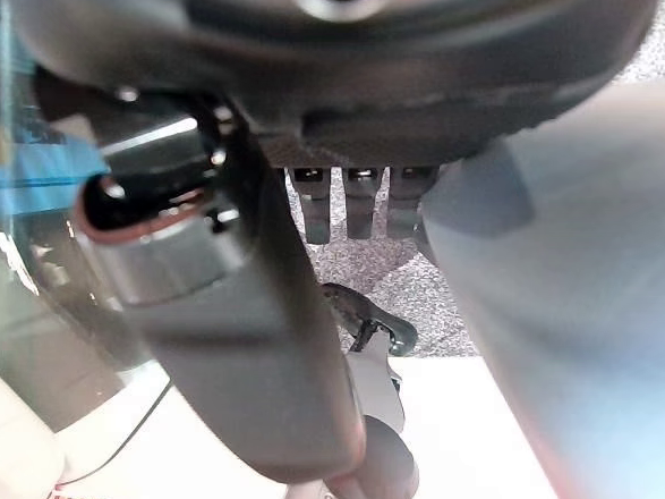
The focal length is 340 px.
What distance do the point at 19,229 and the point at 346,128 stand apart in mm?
386

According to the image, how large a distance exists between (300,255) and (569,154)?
0.08 metres

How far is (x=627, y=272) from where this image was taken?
6.8 centimetres

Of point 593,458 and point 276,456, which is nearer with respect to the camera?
point 593,458

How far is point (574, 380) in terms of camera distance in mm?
65

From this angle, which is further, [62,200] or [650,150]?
[62,200]

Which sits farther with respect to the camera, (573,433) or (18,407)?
(18,407)

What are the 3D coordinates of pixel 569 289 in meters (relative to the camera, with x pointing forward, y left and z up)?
(0.073, -0.051, -0.009)

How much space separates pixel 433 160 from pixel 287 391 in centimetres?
6.1

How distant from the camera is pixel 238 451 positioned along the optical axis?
0.277 ft

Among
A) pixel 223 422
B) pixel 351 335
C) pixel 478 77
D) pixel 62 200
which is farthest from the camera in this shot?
pixel 351 335

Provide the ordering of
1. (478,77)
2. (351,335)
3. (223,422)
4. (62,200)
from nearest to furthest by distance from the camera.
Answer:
(478,77) < (223,422) < (62,200) < (351,335)

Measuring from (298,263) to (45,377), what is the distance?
1.368 feet

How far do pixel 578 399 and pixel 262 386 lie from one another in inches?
2.46

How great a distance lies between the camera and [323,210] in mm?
131

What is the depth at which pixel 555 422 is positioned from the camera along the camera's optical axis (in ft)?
0.22

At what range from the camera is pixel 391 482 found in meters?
0.26

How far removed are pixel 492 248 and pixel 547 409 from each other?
0.137ft

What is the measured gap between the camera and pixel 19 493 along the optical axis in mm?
305

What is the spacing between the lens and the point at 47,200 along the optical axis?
300 millimetres

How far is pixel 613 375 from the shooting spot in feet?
0.20

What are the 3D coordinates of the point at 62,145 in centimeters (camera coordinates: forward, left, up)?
(28.5, 22.5, 8.6)

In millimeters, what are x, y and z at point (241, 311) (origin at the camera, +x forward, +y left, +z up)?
(62, 17, -11)
